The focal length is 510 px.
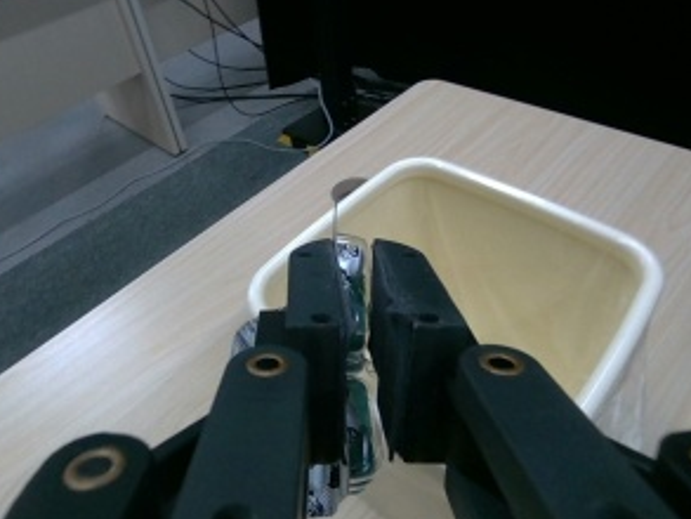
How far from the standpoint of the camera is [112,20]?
4.766 ft

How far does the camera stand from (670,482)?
0.196 ft

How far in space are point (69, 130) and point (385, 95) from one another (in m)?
1.291

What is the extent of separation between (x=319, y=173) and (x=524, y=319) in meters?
0.300

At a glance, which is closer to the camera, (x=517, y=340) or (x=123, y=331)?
(x=517, y=340)

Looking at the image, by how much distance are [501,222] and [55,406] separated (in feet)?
1.167

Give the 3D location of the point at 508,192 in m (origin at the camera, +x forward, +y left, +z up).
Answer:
(0.290, -0.090, 0.038)

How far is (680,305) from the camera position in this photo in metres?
0.413

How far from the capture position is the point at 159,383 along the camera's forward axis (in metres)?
0.395

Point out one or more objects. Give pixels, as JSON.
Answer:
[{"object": "small shiny wrapper", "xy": [354, 322]}]

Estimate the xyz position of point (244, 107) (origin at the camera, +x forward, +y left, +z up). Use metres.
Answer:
(1.982, 0.399, 0.598)

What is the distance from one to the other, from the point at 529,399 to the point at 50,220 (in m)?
1.839

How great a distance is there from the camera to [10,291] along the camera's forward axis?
4.604 feet

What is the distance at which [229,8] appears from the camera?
1.729m

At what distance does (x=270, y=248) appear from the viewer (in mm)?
490

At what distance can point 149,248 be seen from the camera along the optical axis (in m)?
1.473

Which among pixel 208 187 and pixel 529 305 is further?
pixel 208 187

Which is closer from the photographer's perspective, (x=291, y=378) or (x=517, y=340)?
(x=291, y=378)
